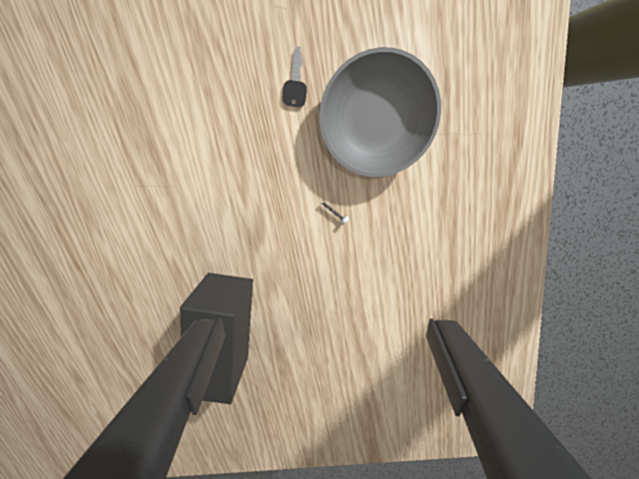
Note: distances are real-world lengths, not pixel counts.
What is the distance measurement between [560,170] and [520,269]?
0.992 m

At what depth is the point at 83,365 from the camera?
39.0 centimetres

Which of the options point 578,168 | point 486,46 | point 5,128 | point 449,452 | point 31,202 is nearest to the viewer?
point 486,46

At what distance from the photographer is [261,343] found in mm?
365

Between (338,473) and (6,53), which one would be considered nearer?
(6,53)

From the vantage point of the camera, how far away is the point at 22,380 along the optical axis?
0.404m

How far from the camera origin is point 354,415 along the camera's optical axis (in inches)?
15.70

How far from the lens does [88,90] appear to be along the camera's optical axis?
0.899 ft

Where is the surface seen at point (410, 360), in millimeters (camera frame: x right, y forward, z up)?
(106, 364, -140)

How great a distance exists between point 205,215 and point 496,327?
1.084 ft

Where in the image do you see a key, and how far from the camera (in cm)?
(295, 84), 26.2 cm

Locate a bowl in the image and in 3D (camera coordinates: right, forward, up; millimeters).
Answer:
[380, 112], at (52, 266, 108)

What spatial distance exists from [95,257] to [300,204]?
0.228m

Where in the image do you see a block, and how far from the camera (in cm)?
(237, 322), 28.3 cm

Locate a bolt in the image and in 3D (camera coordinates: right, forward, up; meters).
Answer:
[335, 213], at (0.016, 0.297, 0.025)

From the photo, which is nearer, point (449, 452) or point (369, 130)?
point (369, 130)

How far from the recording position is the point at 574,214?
3.628 feet

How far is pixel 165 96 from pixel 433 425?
0.473 metres

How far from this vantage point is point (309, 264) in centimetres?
32.5

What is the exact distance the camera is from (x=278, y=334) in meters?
0.359

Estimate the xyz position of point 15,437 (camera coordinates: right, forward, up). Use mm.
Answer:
(-430, 444, -280)
